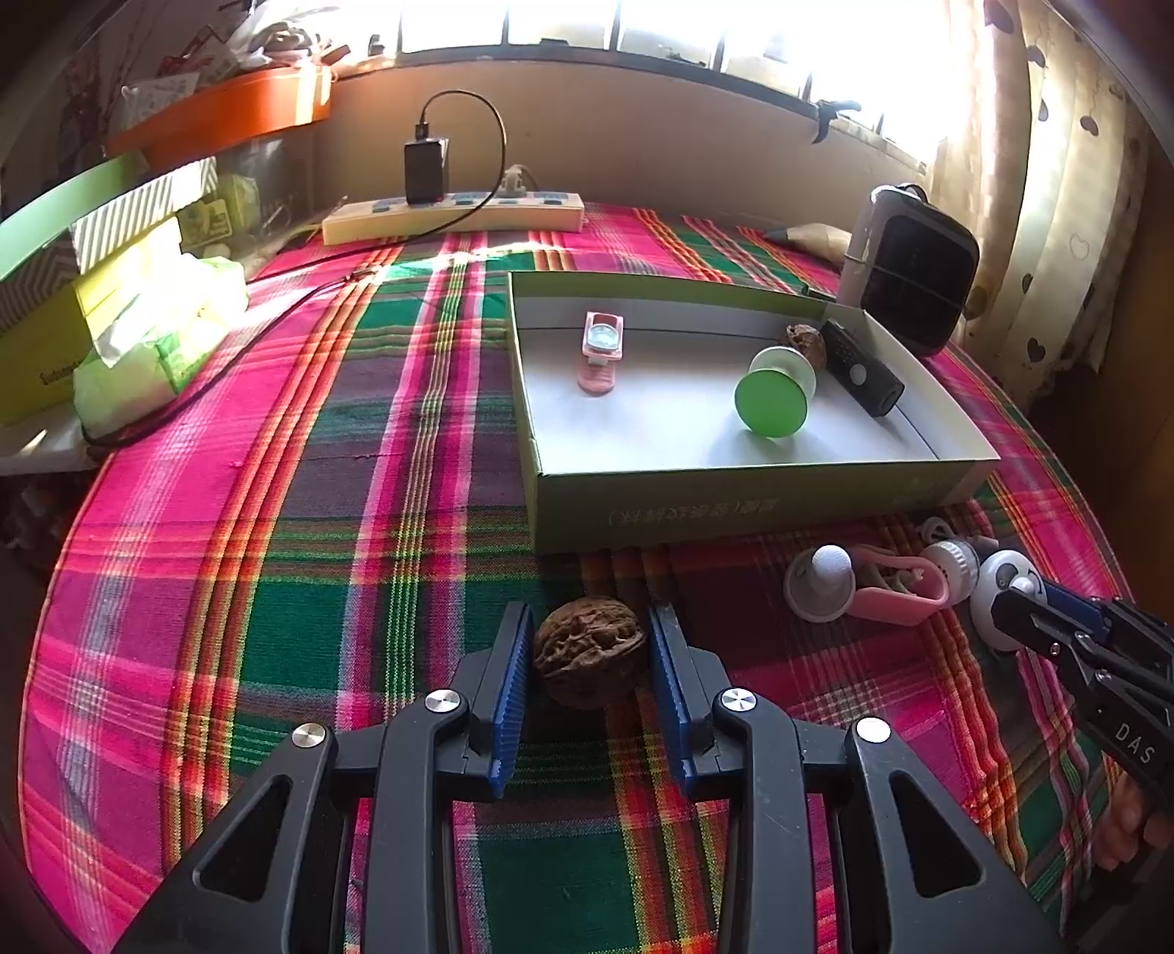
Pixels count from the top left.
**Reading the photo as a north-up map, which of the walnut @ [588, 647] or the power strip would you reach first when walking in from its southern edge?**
The walnut

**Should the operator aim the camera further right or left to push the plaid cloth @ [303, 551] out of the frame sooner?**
Right

